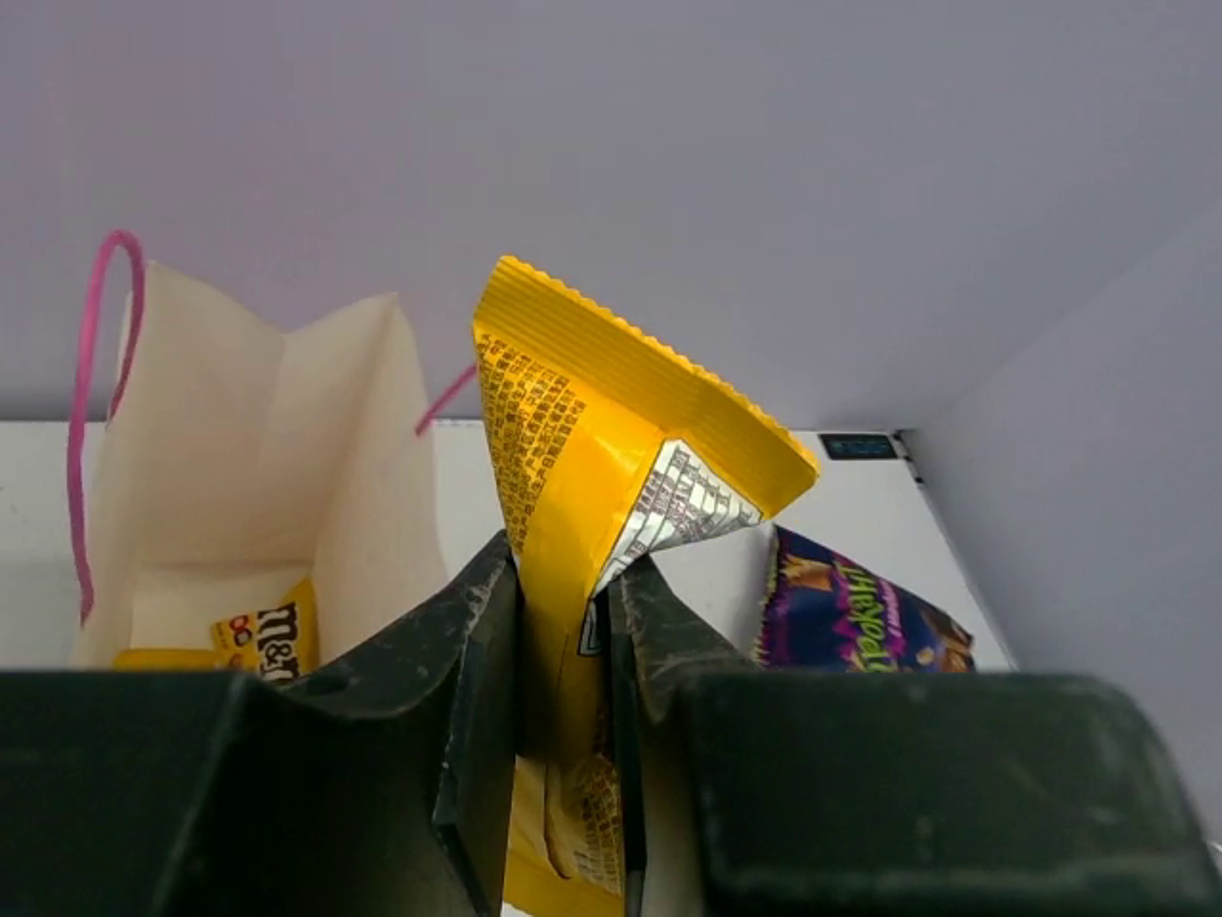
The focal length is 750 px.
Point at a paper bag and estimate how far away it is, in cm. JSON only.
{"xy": [264, 459], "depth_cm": 37.5}
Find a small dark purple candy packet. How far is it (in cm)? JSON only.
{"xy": [833, 616], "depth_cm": 60.2}
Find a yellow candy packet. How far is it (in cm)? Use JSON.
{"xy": [631, 453], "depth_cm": 11.7}
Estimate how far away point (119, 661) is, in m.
0.396
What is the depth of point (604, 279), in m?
0.529
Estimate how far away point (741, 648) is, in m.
0.619
